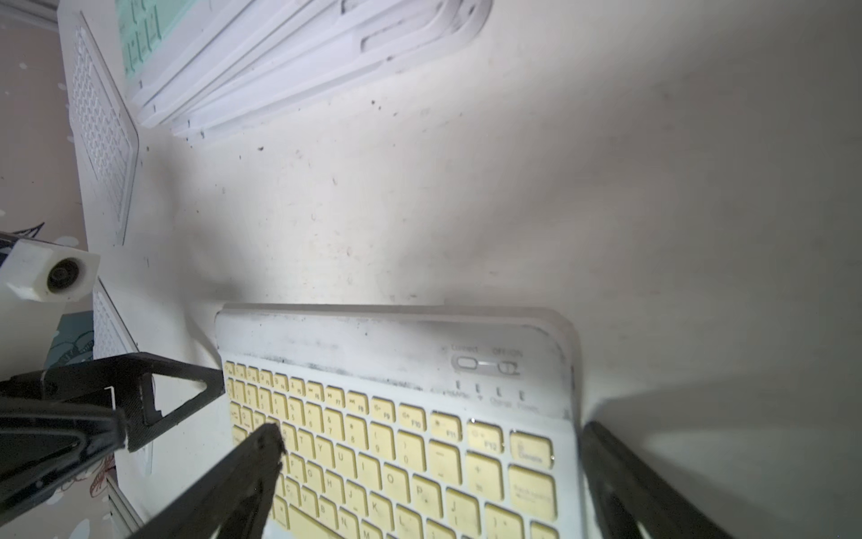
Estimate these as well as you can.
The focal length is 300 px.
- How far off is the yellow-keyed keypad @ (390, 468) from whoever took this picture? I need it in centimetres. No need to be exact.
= 14
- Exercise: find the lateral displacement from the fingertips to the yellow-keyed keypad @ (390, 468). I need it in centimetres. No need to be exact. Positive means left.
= 2
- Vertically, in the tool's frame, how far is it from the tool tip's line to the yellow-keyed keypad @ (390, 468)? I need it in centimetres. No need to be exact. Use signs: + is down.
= 5
